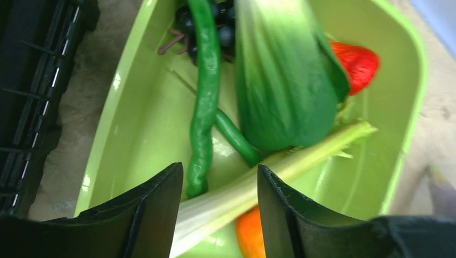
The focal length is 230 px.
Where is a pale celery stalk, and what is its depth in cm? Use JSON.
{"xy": [244, 191], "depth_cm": 22.0}
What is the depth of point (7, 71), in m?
0.111
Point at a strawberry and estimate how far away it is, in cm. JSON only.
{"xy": [357, 61], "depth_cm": 24.4}
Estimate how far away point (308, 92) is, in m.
0.194
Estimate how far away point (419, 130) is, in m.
0.351
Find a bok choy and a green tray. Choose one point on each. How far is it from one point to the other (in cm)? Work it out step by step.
Bok choy: pixel (285, 80), depth ≈ 18.7 cm
Green tray: pixel (115, 129), depth ≈ 17.6 cm
Difference across the image ≈ 13.7 cm
Depth difference = 18.7 − 17.6 = 1.1 cm
Straight-line distance = √(difference across the image² + depth difference²) = √(13.7² + 1.1²) = 13.7 cm
